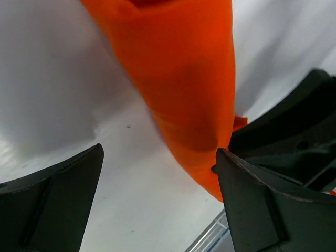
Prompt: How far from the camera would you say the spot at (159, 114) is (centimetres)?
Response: Around 15.3cm

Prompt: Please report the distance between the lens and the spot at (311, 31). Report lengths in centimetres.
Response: Around 27.3cm

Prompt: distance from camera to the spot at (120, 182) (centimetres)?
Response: Around 19.7cm

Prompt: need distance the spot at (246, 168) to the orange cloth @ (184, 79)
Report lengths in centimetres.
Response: Around 6.4cm

